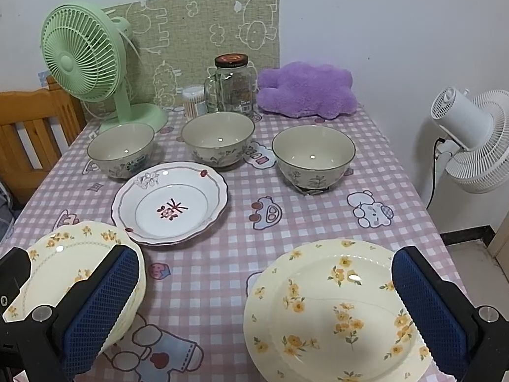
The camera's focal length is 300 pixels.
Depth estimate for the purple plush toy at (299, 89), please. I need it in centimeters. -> 65.7 centimeters
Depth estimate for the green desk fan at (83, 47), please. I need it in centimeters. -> 44.0 centimeters
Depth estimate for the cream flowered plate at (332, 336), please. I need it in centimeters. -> 27.7 centimeters
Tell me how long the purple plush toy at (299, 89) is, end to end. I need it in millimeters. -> 215 millimeters
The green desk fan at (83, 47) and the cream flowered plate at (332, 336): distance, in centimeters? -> 57.6 centimeters
